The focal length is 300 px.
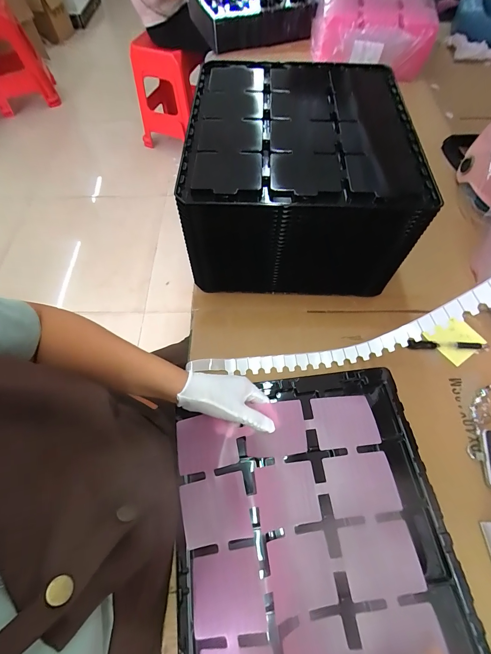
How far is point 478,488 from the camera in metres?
0.41

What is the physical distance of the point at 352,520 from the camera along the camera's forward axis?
0.39 meters

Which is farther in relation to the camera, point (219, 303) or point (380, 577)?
point (219, 303)

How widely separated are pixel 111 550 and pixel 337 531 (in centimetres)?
27.5

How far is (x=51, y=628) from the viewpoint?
19.6 centimetres

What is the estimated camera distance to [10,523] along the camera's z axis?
0.682 feet

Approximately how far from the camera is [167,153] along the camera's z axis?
6.462 ft

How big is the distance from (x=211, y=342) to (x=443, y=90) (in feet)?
3.39

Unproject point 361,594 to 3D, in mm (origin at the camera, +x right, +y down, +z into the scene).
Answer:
(136, 314, 355)

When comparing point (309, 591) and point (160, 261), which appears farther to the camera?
point (160, 261)

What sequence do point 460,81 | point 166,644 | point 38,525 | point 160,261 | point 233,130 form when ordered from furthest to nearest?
point 160,261, point 460,81, point 233,130, point 166,644, point 38,525

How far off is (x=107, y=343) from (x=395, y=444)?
41.8 centimetres

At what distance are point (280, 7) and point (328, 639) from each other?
1.51 m

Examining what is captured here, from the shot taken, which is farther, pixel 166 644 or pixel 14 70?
pixel 14 70

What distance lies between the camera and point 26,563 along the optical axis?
0.683ft

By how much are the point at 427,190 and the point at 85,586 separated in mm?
557

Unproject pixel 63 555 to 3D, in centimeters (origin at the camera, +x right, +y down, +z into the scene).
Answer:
(-13.5, 17.0, 22.5)

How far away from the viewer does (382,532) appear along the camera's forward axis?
1.250 ft

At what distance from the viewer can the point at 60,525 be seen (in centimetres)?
23.4

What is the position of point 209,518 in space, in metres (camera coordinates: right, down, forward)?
(-0.045, 0.242, 0.382)

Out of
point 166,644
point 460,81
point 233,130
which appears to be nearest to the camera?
point 166,644

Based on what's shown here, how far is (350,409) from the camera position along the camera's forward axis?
453mm

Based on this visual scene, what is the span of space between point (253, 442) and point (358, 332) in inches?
10.53
